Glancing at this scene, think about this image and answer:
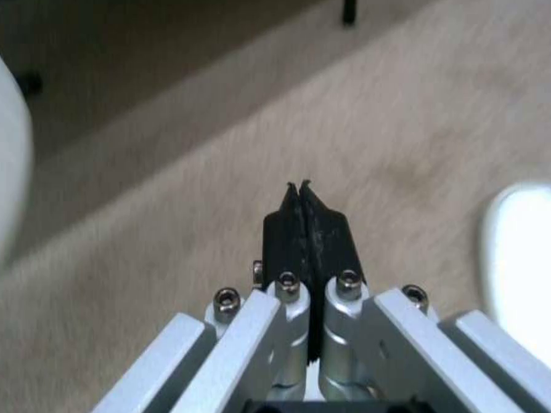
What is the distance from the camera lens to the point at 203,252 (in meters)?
0.326

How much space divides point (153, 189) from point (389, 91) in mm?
336

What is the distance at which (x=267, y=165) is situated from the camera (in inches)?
14.91

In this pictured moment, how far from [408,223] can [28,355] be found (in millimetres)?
397

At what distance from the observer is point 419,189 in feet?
1.090

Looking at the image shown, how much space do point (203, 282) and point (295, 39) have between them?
14.41 inches

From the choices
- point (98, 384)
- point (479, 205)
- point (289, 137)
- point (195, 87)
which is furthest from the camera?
point (195, 87)

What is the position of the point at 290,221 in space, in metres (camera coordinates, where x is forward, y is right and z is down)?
(0.119, 0.006, 0.005)

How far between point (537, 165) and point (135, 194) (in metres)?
0.472

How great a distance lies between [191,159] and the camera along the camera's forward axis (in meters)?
0.404

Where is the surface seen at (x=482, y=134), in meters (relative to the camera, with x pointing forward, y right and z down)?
(0.360, 0.248, -0.065)

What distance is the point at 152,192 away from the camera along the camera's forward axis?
38.2cm

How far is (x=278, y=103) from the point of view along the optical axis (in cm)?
43.7

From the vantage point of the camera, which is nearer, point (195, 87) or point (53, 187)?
point (53, 187)

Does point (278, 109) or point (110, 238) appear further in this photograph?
point (278, 109)

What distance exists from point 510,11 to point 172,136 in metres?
0.545

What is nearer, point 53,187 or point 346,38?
point 53,187

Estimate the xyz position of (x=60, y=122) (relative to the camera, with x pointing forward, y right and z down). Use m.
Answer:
(0.490, -0.358, -0.106)

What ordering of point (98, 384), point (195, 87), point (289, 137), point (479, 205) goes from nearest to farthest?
point (98, 384) → point (479, 205) → point (289, 137) → point (195, 87)

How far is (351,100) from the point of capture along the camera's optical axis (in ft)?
1.382

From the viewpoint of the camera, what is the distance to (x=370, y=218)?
32.1 centimetres

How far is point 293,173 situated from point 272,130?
71mm

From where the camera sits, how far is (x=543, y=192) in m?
0.281
